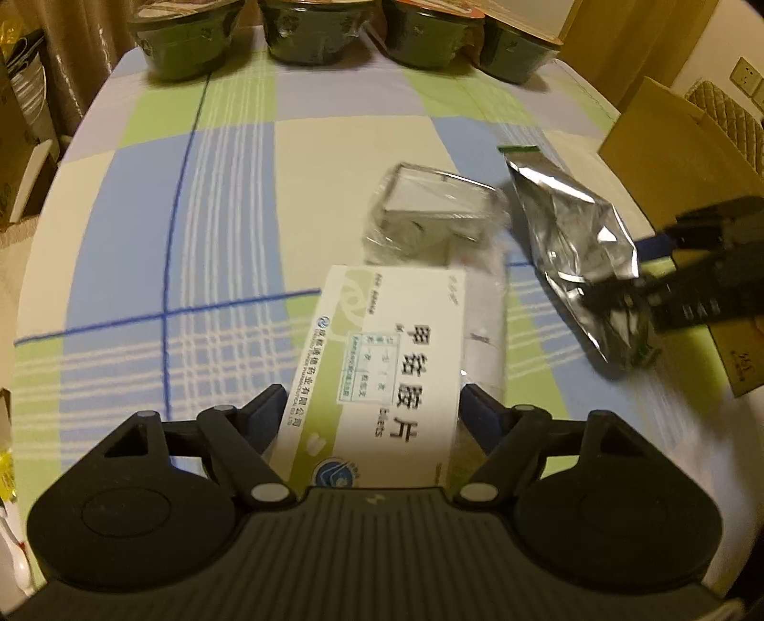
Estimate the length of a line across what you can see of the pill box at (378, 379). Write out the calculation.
Actual size ≈ 6.7 cm
Opposite edges: (295, 375), (461, 383)
Size in the image = √((461 - 295)² + (383 - 375)²) = 166 px
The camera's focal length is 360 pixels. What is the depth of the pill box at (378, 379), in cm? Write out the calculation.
Distance = focal length · actual size / size in the image = 360 · 6.7 / 166 = 14.5 cm
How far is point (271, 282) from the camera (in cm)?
19.8
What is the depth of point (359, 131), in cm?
27.7
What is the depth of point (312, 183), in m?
0.239
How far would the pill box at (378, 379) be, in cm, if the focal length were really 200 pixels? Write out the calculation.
Distance = focal length · actual size / size in the image = 200 · 6.7 / 166 = 8.1 cm
